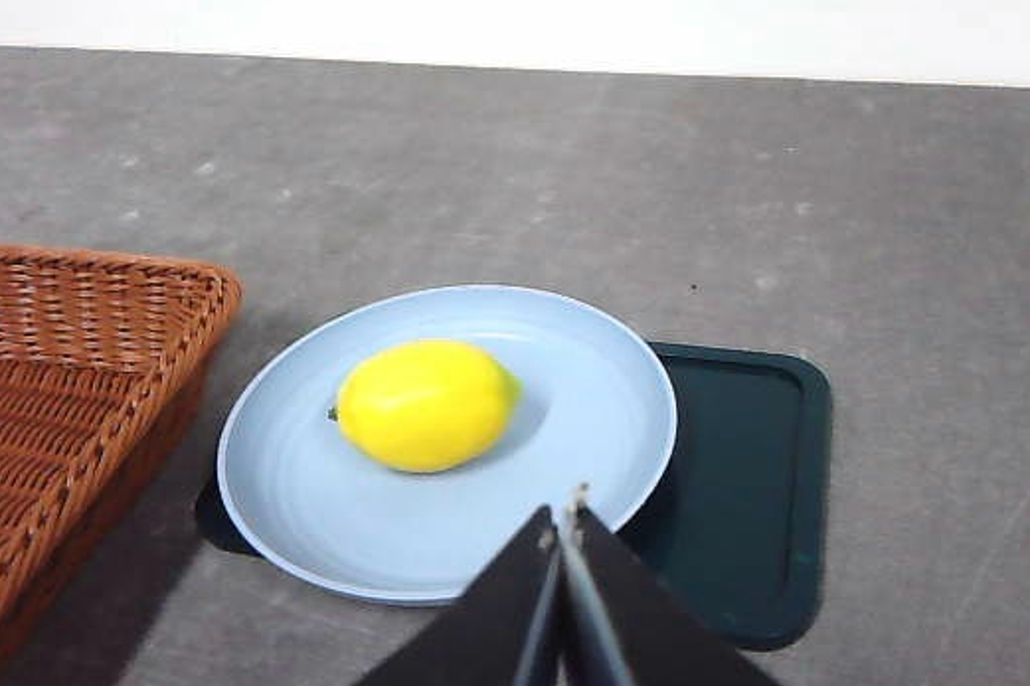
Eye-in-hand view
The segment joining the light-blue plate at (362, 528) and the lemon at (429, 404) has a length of 6.1 cm.
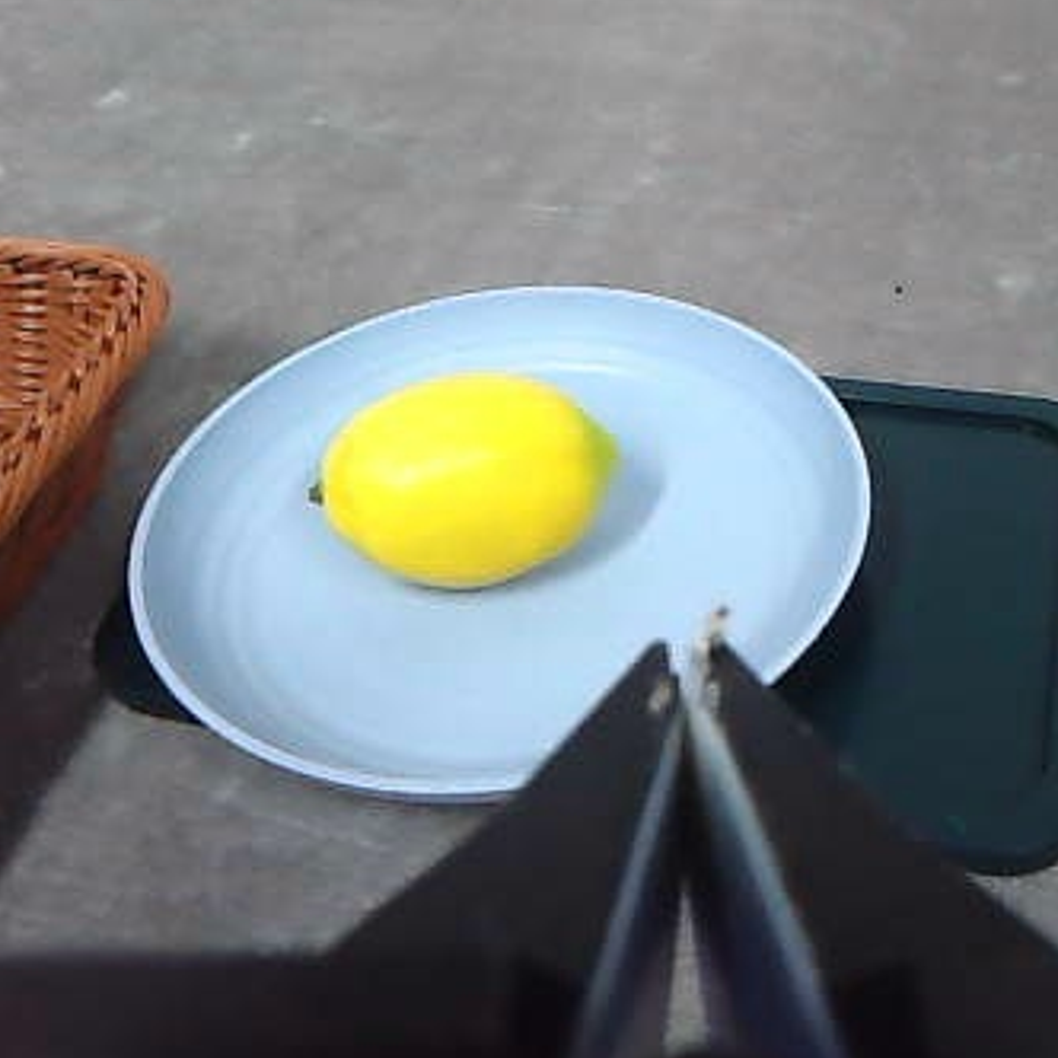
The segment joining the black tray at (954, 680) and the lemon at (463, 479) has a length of 13.6 cm.
